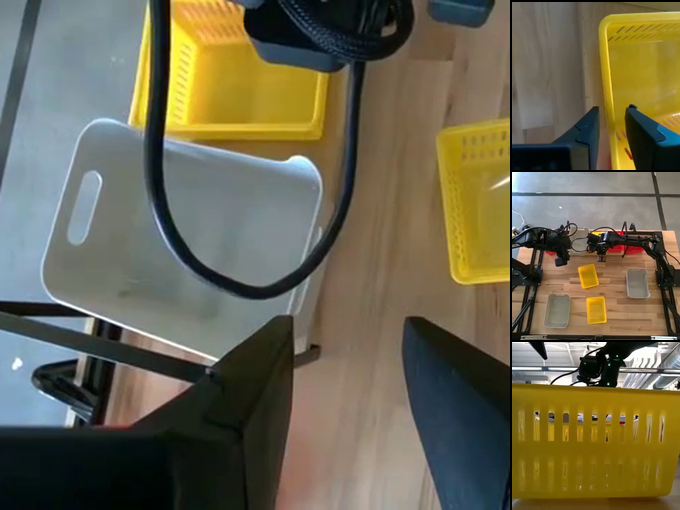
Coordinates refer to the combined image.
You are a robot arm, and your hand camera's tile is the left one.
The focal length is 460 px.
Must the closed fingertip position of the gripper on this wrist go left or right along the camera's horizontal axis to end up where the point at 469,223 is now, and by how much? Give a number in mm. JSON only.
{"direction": "right", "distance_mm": 147}

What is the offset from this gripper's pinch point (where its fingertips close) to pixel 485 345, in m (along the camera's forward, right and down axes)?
(0.228, 0.154, 0.050)

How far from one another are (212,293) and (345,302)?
11.3 centimetres

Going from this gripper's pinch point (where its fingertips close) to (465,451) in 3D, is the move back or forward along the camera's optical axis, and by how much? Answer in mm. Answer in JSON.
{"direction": "back", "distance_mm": 37}

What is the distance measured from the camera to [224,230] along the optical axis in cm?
39.6

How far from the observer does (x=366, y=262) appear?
38.0 cm

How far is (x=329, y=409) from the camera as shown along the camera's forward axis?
0.377 metres

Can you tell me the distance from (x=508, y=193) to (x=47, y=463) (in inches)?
14.86

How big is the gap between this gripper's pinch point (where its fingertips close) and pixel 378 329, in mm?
276

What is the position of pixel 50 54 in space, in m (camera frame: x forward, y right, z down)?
(1.527, -0.633, -0.628)

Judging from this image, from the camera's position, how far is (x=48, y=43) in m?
1.536

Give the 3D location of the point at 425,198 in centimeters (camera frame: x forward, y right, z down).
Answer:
(36.6, 14.2, -4.6)

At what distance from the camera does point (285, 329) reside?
0.095 m

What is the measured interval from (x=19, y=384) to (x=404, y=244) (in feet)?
4.639

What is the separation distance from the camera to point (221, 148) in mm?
412

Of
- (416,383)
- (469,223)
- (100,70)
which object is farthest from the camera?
(100,70)

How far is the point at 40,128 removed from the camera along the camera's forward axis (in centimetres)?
151.3

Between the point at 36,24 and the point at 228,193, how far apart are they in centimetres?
151.7

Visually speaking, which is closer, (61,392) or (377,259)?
(377,259)

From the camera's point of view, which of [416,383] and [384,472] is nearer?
[416,383]

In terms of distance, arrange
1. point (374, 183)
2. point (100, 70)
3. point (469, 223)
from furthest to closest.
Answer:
point (100, 70) → point (374, 183) → point (469, 223)

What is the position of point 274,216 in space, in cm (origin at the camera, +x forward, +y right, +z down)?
(37.8, 1.7, -3.2)

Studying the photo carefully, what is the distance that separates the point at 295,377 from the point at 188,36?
0.313m

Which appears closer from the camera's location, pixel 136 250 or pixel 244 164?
pixel 244 164

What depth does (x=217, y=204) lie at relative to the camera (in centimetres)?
40.0

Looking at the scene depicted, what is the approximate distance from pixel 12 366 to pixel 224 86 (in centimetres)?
135.6

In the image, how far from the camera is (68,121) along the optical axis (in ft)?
4.824
